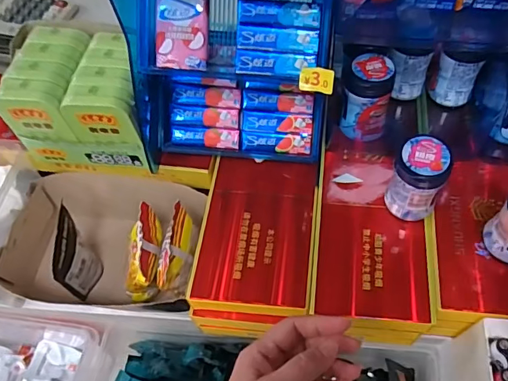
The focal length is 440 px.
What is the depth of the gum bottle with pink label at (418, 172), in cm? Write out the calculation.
Edge pixels: (436, 137), (400, 219)
Physical span ≈ 8.3 cm
Span in pixels = √((436 − 400)² + (219 − 137)²) = 90 px
Distance = focal length × physical span / span in pixels = 440 × 8.3 / 90 = 40.6 cm
